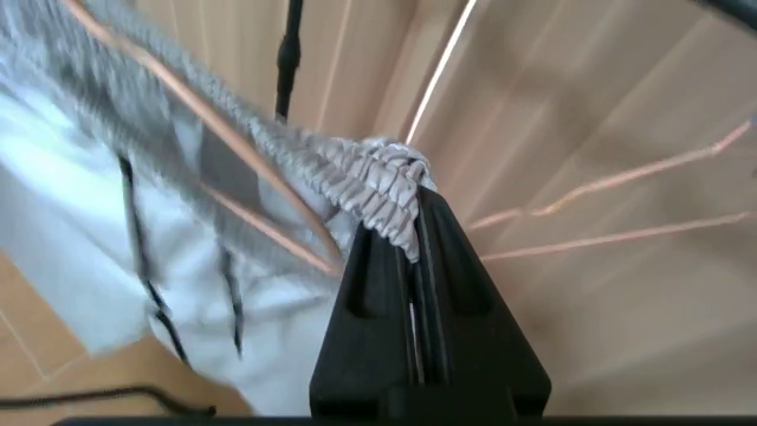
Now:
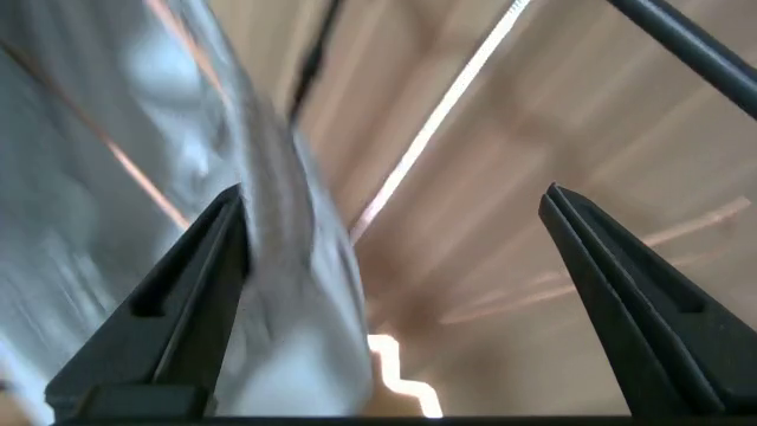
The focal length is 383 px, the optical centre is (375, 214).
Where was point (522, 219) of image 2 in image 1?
[535, 180]
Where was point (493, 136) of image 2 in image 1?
[492, 97]
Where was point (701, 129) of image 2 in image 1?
[717, 52]
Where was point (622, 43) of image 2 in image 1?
out of view
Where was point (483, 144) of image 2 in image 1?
[482, 108]
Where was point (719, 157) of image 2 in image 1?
[743, 80]
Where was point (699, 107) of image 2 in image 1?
[711, 27]
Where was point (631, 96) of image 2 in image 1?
[631, 29]
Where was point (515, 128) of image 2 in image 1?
[512, 85]
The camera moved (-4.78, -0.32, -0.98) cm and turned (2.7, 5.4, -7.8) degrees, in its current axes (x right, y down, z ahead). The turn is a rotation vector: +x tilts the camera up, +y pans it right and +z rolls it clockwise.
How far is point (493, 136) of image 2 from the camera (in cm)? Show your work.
In image 1: (492, 97)
Lens distortion: small
With the camera's turn undone = (492, 97) rotated by (-2.7, -5.4, 7.8) degrees = (465, 133)
Parallax in x = 465 - 493 = -28 px
Pixels from centre = 465 - 375 = 90 px
Depth = (focal length * move right - pixels from centre * move ahead) / parallax = (383 * (-4.78) - 90 * (-0.98)) / (-28) = (-1830.74 - (-88.2)) / (-28) = -1742.54 / (-28) = 62.2 cm
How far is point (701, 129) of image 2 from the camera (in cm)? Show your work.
In image 1: (717, 52)
Lens distortion: too large to triangulate
Depth by eye ≈ 46.5 cm
